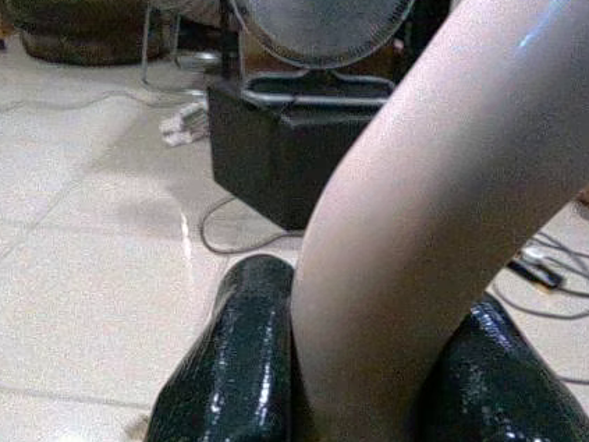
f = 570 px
Question: Identify whichever of point (279, 46) and point (305, 272) lies farther from the camera.
Answer: point (279, 46)

Question: At what distance from the camera does point (350, 403) appear? In mm, please. Leave out the unit.
Answer: 67

Question: Compute the depth of point (318, 62) in camera coordinates. In mm, please. Leave out the unit.
Answer: 1313

Question: I'd like to know which is nearer the camera: point (50, 393) or point (284, 333).
Answer: point (284, 333)

Question: What's the depth of point (355, 325) in this frame? In mm, please. Leave out the unit.
Answer: 62

Question: Compute the norm of the vector from point (318, 62) to point (279, 46). In mm, please. Leave out the unit.
Answer: 96

